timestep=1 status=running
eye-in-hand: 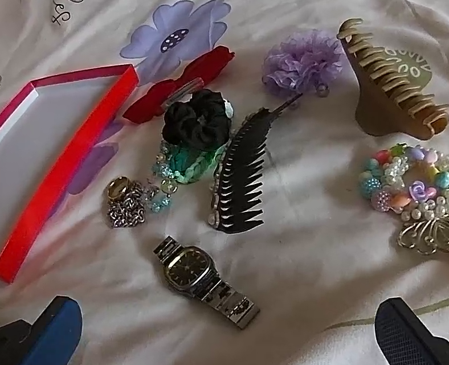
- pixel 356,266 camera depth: 174 mm
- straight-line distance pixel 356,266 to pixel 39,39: 646 mm
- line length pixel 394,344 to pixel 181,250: 155 mm
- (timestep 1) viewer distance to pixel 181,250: 224 mm
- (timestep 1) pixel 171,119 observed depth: 269 mm
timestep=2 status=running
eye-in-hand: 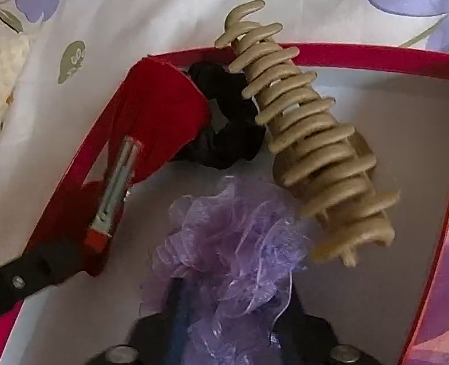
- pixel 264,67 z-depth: 136 mm
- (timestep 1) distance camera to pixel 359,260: 177 mm
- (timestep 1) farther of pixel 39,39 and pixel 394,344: pixel 39,39
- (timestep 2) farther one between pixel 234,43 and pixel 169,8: pixel 169,8
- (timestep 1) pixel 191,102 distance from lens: 285 mm
